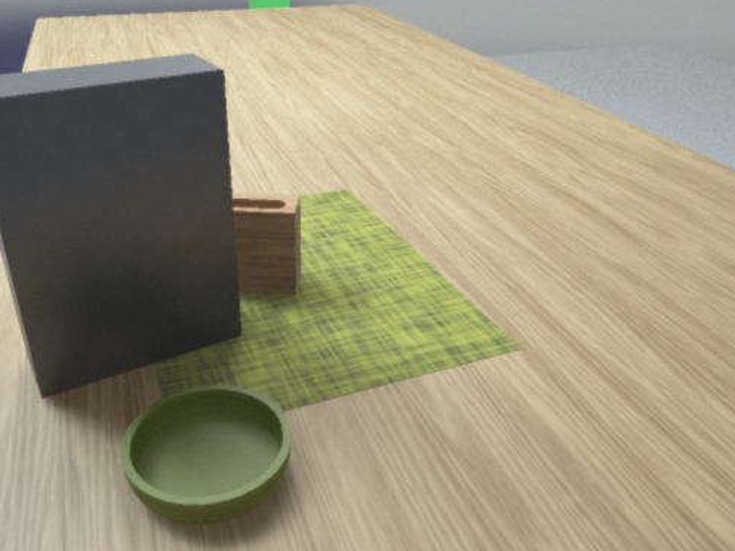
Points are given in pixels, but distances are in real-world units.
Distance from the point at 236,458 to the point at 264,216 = 21.1 cm
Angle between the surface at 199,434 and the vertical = 90 deg
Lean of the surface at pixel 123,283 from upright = 0 deg
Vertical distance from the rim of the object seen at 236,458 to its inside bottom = 1.7 cm
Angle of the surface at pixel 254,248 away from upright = 0 deg
